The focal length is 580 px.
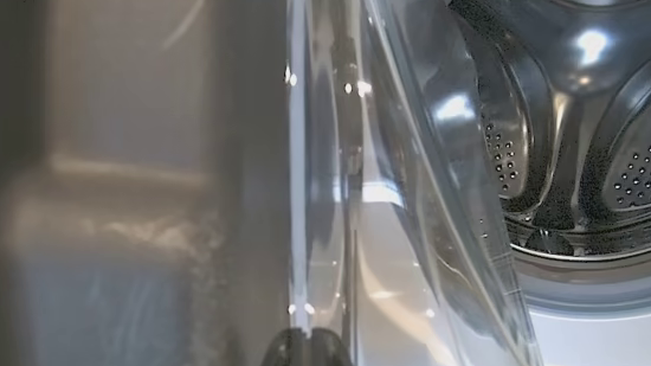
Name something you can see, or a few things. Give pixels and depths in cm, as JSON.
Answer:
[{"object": "steel drum", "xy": [620, 123], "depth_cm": 44.9}]

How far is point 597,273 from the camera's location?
1.647ft

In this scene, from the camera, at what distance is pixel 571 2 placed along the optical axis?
0.436 m

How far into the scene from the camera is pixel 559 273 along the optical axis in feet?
1.697

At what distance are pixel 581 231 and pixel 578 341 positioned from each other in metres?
0.110

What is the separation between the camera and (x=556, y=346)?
529mm

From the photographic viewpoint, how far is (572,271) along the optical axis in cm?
51.2

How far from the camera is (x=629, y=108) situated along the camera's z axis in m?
0.444

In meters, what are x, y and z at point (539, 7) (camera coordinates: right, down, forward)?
(0.156, -0.126, 0.446)

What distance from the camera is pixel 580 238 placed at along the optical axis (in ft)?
1.616

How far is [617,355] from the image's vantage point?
20.05 inches

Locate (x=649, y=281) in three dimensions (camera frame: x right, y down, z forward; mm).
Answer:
(271, 82, 481)
